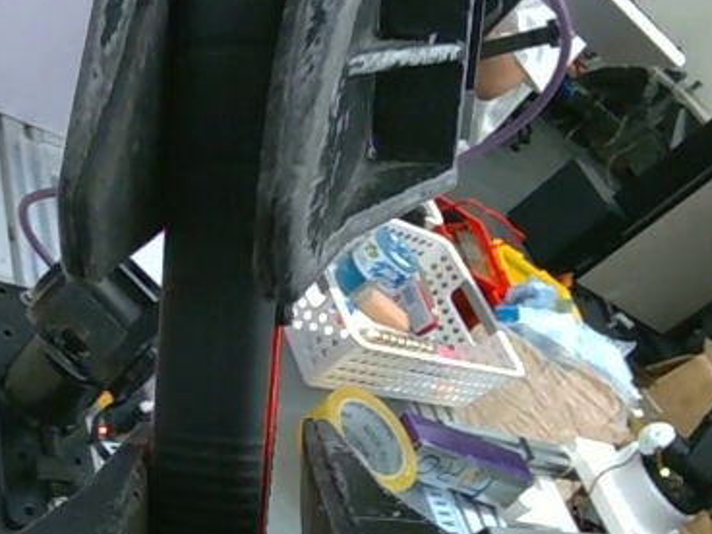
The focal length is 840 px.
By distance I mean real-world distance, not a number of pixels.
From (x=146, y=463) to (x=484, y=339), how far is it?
91.2cm

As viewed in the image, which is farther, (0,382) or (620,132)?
(620,132)

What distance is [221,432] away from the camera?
0.117 metres

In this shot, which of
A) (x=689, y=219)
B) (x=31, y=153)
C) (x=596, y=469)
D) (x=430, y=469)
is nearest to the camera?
(x=31, y=153)

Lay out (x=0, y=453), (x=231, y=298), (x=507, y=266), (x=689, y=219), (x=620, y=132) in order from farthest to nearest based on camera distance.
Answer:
1. (x=620, y=132)
2. (x=689, y=219)
3. (x=507, y=266)
4. (x=0, y=453)
5. (x=231, y=298)

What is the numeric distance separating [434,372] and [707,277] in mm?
4051

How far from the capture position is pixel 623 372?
2.665 meters

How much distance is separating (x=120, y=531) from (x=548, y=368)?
2.528m

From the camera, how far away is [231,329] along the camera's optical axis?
4.54 inches

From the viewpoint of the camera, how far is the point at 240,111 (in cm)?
11.1

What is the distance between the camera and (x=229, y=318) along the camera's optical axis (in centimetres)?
11.5

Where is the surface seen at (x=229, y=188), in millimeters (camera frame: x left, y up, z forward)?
(17, 10, 112)

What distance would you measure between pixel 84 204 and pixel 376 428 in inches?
27.13

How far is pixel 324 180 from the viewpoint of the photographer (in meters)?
0.109

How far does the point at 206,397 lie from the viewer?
116 millimetres

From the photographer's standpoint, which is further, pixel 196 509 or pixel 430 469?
pixel 430 469

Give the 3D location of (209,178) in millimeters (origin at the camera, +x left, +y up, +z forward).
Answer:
(20, 12, 112)

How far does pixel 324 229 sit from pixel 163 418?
0.118 feet

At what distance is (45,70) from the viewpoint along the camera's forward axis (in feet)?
2.394

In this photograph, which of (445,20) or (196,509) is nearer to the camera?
(196,509)

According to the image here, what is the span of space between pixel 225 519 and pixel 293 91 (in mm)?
61

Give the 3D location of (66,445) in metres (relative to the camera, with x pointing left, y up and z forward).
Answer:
(0.194, -0.120, 0.535)

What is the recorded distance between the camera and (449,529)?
0.816 metres
